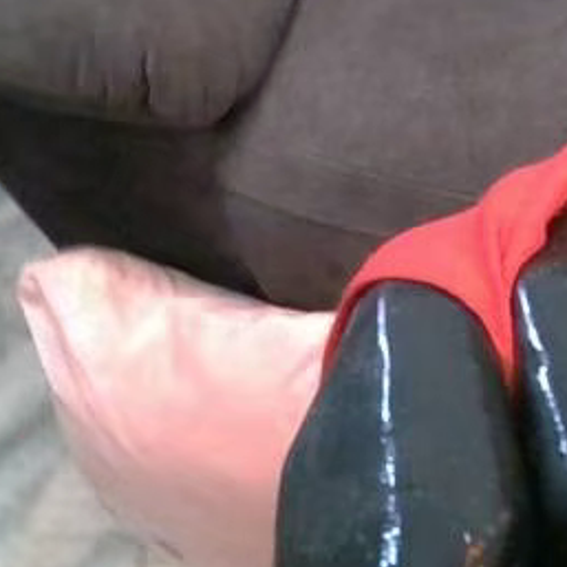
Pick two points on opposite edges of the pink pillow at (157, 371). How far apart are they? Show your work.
Physical size ≈ 18.0 cm
Endpoints: (123, 520), (181, 273)
Apparent size = √((181 - 123)² + (520 - 273)²) = 254 px
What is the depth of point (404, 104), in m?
0.50
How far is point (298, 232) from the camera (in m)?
0.53
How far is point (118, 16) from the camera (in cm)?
46.3
